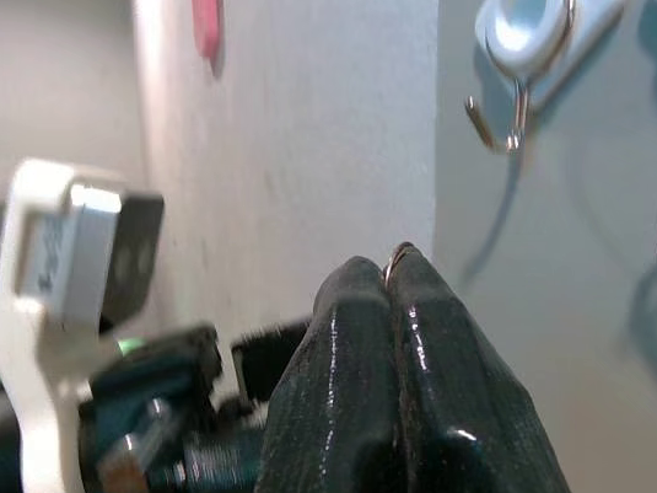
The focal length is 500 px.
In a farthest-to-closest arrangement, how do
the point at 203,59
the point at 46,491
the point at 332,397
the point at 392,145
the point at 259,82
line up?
the point at 203,59, the point at 259,82, the point at 392,145, the point at 46,491, the point at 332,397

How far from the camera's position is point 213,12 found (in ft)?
1.85

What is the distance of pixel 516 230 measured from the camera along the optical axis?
162 millimetres

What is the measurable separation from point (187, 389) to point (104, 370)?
0.02m

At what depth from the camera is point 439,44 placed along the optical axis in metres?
0.20

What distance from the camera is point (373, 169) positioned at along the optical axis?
264mm

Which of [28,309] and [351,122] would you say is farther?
[351,122]

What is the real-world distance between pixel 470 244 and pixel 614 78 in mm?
78

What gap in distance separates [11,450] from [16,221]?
6.1 cm

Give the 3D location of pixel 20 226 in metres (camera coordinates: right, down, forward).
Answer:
(-0.072, -0.005, 0.119)

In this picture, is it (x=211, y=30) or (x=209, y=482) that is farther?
(x=211, y=30)

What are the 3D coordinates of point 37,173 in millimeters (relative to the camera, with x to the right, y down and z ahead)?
(-68, -17, 119)

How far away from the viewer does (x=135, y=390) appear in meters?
0.13

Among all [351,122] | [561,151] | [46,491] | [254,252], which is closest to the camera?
[46,491]

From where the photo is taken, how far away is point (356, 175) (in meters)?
0.28

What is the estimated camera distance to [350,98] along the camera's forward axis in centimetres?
28.7

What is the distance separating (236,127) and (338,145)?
0.29m

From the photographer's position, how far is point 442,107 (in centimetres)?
20.1

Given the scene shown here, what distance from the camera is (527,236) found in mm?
157

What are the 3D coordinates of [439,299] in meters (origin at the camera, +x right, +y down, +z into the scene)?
(0.017, 0.008, 0.074)

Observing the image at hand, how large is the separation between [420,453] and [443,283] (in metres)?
0.03

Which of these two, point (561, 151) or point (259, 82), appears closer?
point (561, 151)

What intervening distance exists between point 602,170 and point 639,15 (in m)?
0.04
